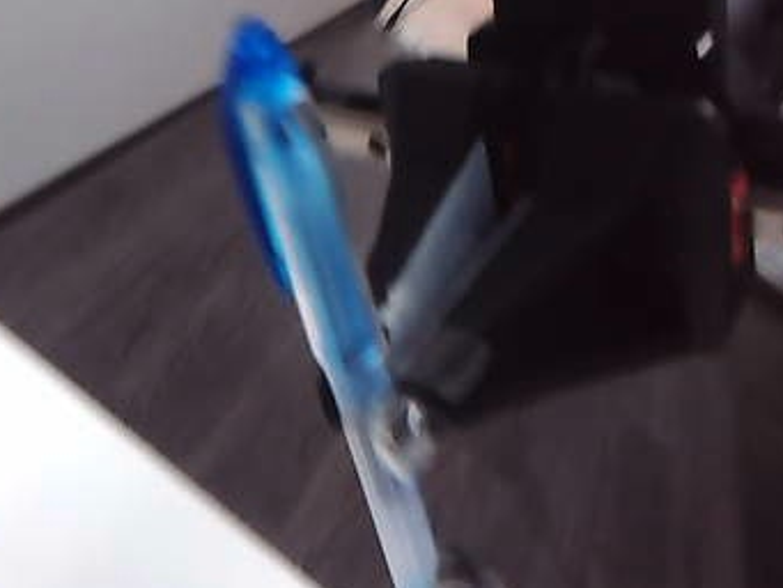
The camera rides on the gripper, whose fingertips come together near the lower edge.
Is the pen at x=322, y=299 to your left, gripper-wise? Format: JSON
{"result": false}
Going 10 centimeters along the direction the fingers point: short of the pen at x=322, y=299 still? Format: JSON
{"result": false}
